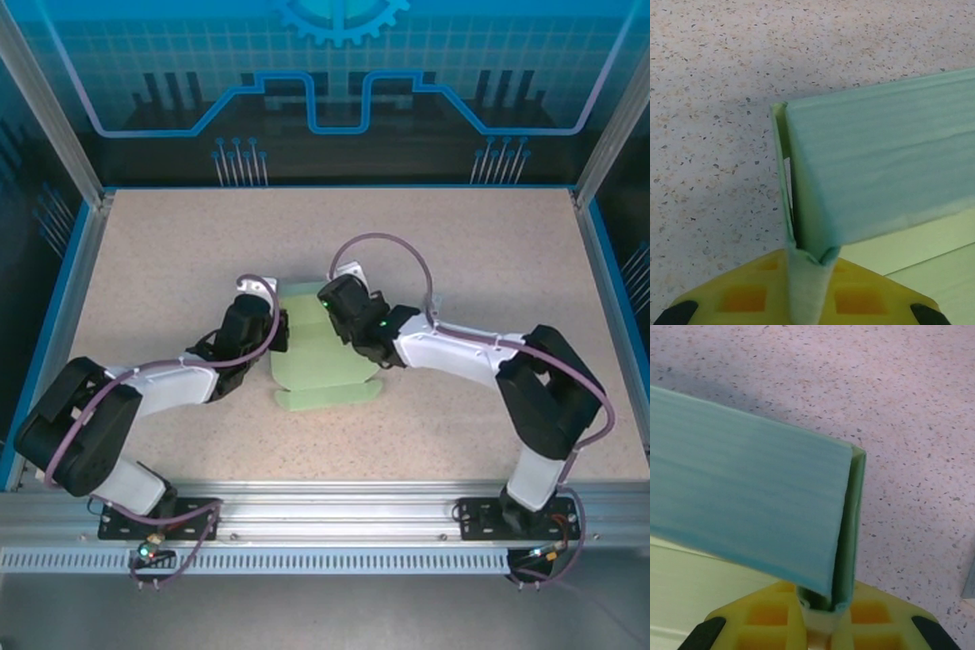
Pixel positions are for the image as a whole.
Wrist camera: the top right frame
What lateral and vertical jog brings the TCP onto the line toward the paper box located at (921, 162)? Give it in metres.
right 0.022 m, up 0.044 m
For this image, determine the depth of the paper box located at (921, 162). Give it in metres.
0.059 m
